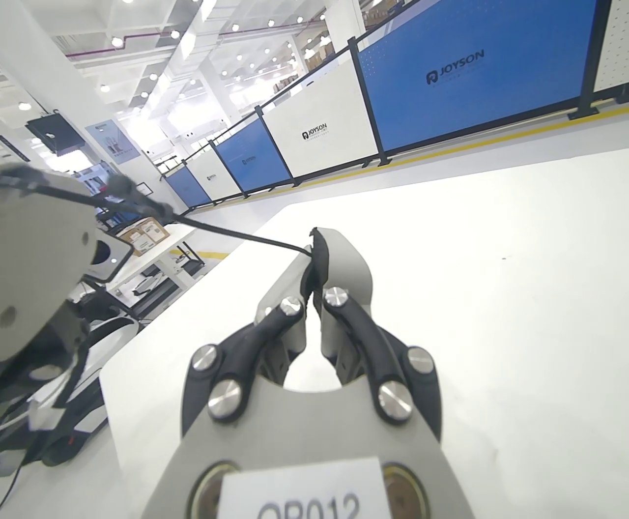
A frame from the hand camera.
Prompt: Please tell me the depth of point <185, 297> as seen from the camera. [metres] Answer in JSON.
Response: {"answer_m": 0.486}

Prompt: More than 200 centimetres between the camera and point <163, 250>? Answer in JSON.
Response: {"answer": false}

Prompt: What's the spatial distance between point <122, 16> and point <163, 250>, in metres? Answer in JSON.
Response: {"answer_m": 6.222}

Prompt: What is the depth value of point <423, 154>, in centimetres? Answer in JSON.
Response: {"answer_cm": 209.1}

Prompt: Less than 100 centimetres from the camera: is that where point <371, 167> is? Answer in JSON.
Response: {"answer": false}

